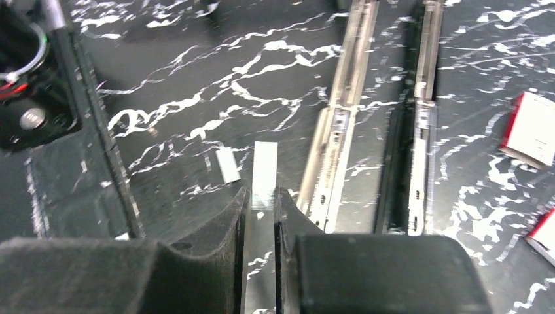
Estimate the true distance between pixel (292,24) and pixel (468,168). Tell me briefly. Answer: approx 23 centimetres
Is it pixel (295,191) or pixel (120,246) that's farther from the camera? Answer in a sentence. Answer: It's pixel (295,191).
Relative to the camera, is pixel (460,219) farther off than pixel (292,24)? Yes or no? Answer: no
Find the distance between pixel (456,87) and the camera. Tell me briefly. Answer: 29 centimetres from the camera.
Need depth of pixel (42,129) from the camera. Tell me briefly. Answer: About 26 centimetres.
